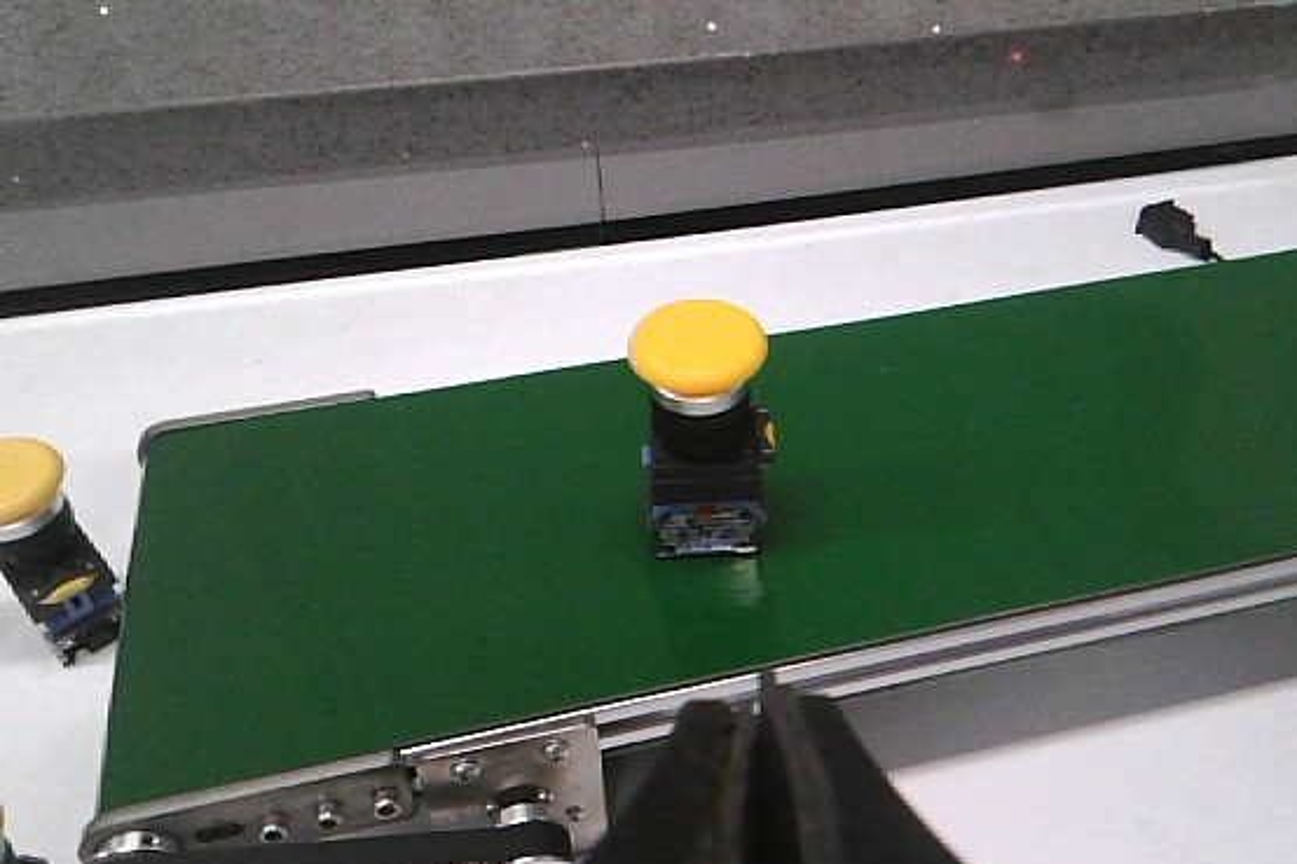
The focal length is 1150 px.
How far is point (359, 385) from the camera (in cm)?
51.4
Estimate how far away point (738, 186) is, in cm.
59.3
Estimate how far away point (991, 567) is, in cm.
35.1
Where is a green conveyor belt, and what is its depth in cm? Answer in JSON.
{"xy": [392, 572], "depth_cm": 35.0}
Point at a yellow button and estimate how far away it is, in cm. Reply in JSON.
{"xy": [698, 350], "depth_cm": 30.1}
